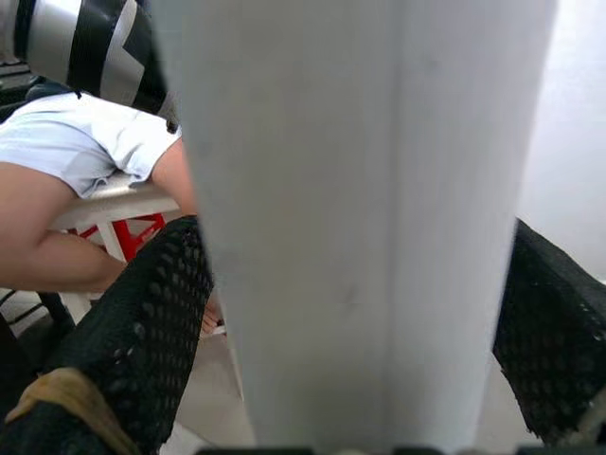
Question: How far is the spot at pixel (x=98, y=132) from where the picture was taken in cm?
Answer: Looks like 69.9 cm.

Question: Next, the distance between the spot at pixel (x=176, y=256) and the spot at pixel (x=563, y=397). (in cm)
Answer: Approximately 7.0 cm.

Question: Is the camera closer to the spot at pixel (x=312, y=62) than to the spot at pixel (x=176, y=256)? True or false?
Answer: true

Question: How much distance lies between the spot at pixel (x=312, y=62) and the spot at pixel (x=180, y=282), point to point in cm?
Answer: Around 4.8 cm.

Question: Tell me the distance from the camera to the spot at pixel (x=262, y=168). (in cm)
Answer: Close to 5.0 cm.

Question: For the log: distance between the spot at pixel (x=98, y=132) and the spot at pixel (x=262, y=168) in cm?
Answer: 76.7 cm or so.

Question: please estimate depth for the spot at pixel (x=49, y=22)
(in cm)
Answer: Somewhere near 18.8 cm.

